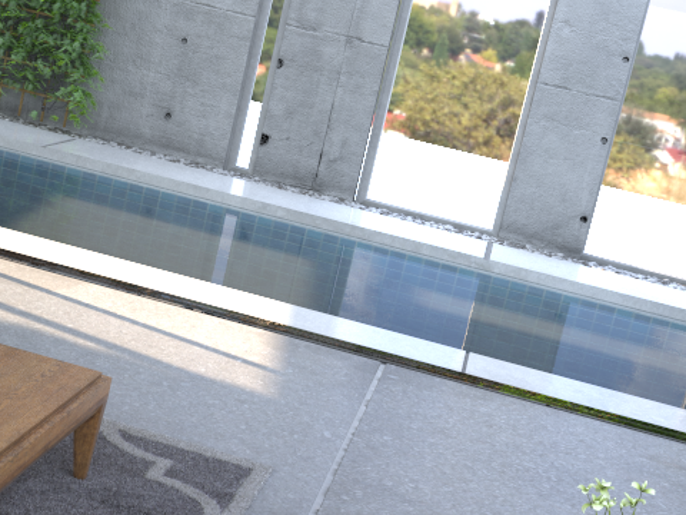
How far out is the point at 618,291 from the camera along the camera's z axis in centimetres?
901

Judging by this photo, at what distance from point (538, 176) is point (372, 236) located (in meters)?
1.57

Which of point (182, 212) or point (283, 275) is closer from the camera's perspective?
point (283, 275)

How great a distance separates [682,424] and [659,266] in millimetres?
3989

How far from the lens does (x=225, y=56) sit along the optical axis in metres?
10.1

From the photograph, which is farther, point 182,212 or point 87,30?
point 87,30

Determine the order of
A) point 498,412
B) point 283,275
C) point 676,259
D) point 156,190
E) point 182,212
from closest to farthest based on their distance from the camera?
1. point 498,412
2. point 283,275
3. point 182,212
4. point 156,190
5. point 676,259

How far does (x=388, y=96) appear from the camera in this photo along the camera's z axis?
999 centimetres

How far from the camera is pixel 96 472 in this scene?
13.0 feet

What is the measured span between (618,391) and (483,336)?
828mm

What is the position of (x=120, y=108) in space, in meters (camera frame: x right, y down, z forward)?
(-1.83, -1.23, 10.31)

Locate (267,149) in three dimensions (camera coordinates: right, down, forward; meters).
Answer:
(-0.61, -0.87, 10.18)

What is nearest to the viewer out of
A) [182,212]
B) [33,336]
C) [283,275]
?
[33,336]

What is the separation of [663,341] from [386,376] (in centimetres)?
300

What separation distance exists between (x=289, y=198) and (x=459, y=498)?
538cm

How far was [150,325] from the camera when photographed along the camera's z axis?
223 inches

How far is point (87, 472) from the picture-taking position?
13.0 feet

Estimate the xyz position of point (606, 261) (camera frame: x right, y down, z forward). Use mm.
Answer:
(2044, 23, 9956)

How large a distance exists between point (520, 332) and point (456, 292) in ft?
2.51

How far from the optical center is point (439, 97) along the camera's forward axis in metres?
9.98

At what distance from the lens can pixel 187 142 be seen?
10.3 meters

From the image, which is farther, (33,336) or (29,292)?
(29,292)

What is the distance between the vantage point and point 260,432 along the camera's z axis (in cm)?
467
